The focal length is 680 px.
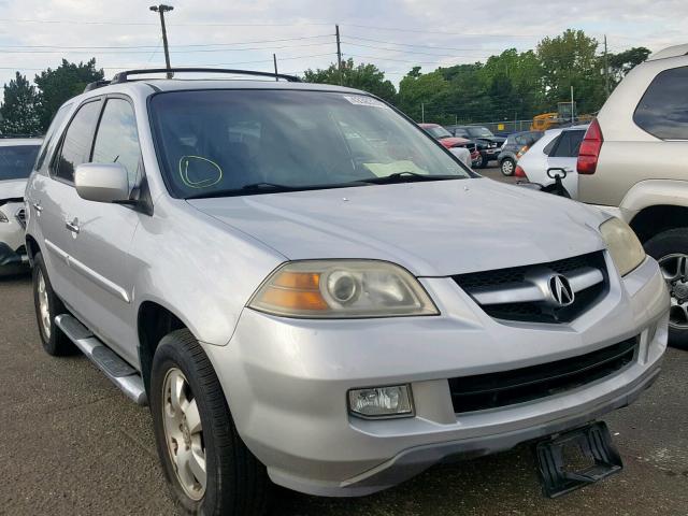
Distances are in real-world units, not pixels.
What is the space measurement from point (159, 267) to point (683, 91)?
12.0 feet

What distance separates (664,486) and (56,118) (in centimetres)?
439

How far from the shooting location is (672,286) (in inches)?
176

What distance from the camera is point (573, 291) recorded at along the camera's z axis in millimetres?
2314

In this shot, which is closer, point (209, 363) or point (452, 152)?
point (209, 363)

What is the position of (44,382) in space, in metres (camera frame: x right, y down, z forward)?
(-1.93, 0.80, 4.39)

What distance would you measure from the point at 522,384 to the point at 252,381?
0.85 meters

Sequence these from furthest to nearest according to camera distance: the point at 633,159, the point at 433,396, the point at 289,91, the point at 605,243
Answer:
the point at 633,159
the point at 289,91
the point at 605,243
the point at 433,396

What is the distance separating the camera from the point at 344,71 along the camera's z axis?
65.5 metres

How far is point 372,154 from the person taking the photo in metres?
3.51

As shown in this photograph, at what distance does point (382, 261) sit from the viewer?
2160 mm

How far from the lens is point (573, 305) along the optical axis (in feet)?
7.68

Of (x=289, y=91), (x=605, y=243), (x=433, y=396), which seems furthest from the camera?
(x=289, y=91)

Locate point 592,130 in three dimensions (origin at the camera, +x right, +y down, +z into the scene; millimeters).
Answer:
(1782, -912, 4883)

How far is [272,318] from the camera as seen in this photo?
2072mm

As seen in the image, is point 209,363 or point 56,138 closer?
point 209,363

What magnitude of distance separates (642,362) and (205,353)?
1598 millimetres

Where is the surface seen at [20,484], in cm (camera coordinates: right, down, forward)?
(-144, 101, 305)

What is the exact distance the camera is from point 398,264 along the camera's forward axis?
2160 millimetres

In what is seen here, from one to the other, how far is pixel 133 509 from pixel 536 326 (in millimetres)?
1795

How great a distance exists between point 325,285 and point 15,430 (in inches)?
95.4

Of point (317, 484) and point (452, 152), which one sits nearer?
point (317, 484)

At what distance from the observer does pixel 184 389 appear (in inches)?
100
